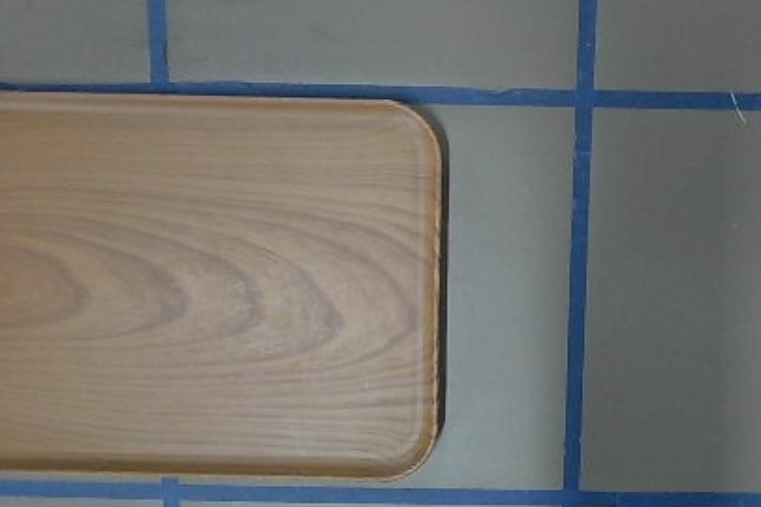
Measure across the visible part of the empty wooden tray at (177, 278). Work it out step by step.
Real size ≈ 22.6 cm
Edge pixels: (170, 474), (176, 97)
Apparent size = √((176 - 170)² + (474 - 97)²) = 377 px
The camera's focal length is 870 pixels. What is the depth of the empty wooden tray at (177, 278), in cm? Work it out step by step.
Depth = focal length · real size / apparent size = 870 · 22.6 / 377 = 52.2 cm
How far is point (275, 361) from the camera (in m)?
0.519
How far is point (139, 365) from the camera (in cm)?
51.9
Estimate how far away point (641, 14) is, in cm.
49.7
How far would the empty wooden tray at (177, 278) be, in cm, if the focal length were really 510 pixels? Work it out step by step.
Depth = focal length · real size / apparent size = 510 · 22.6 / 377 = 30.6 cm
